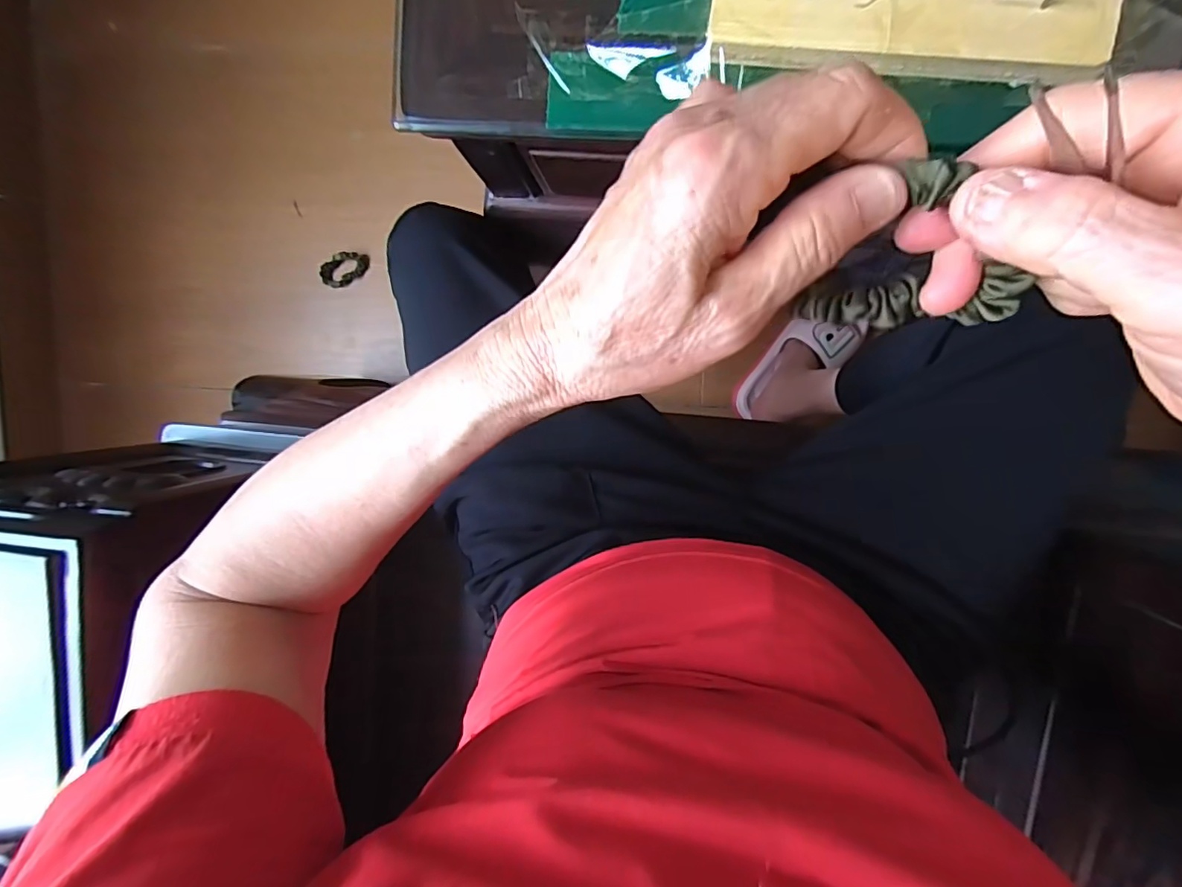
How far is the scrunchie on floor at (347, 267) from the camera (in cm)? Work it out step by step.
Endpoints: (321, 282), (367, 254)
True size ≈ 9.6 cm
Apparent size = √((367 - 321)² + (282 - 254)²) = 54 px
Focal length ≈ 530 px
Distance from the camera = focal length · true size / apparent size = 530 · 9.6 / 54 = 94.2 cm
